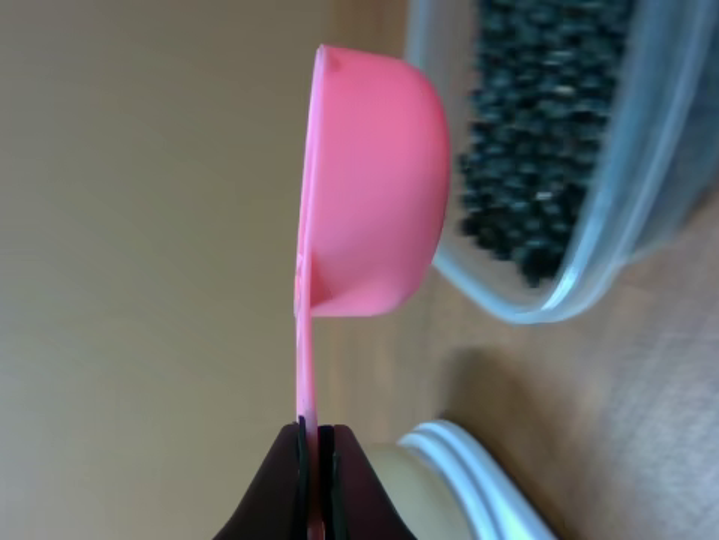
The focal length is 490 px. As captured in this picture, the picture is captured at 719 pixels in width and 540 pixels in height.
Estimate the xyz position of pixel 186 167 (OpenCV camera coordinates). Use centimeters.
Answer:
(-17.8, -10.6, 48.7)

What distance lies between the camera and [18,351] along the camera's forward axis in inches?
19.78

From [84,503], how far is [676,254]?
753 millimetres

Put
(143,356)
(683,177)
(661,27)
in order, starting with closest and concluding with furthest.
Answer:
(661,27), (683,177), (143,356)

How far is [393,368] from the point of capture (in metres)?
0.506

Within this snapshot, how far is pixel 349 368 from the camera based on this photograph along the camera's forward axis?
25.05 inches

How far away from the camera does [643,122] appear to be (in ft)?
0.449

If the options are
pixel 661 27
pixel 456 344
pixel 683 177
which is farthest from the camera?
pixel 456 344

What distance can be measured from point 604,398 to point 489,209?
119 millimetres

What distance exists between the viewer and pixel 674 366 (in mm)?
222

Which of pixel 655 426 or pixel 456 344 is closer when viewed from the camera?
pixel 655 426

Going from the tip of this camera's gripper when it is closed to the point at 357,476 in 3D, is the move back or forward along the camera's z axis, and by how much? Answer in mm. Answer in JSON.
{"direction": "back", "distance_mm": 24}

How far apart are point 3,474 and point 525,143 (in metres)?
0.700

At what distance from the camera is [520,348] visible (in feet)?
1.033

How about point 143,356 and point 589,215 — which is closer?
point 589,215

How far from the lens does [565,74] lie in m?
0.201

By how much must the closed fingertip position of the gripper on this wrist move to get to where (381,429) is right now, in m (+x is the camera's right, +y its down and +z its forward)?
(0.033, 0.152, 0.477)

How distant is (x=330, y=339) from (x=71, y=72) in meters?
0.445

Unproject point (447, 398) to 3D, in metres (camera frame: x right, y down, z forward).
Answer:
(0.072, 0.107, 0.413)

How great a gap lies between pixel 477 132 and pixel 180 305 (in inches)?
17.15

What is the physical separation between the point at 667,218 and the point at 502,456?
0.742 feet

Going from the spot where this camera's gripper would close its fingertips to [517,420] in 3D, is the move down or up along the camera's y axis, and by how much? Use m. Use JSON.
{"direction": "down", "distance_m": 0.065}

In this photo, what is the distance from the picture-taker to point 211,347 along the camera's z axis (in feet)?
1.998

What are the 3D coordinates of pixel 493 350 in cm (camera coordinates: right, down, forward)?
(9.1, 5.5, 34.2)

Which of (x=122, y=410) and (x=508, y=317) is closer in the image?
(x=508, y=317)

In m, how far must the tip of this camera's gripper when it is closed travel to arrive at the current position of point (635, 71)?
0.124

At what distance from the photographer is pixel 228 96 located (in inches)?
18.57
